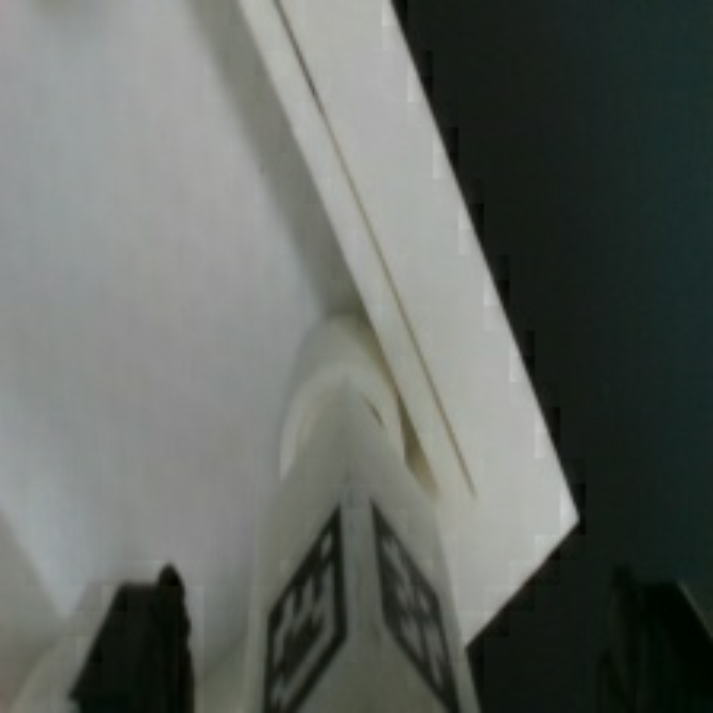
Q1. The spot at pixel x=485, y=205 — depth in metres? Reply in plain English.
A1. About 0.151 m from the camera.

Q2. Tell which is farther away: the spot at pixel x=552, y=679 or the panel at x=160, y=288. Reply in plain English.
A2. I'd go with the spot at pixel x=552, y=679.

Q3. Is the round corner socket at x=338, y=358 nearer the camera than the leg at x=358, y=600, or is it the reverse? Reply in plain English.
A3. The leg is closer.

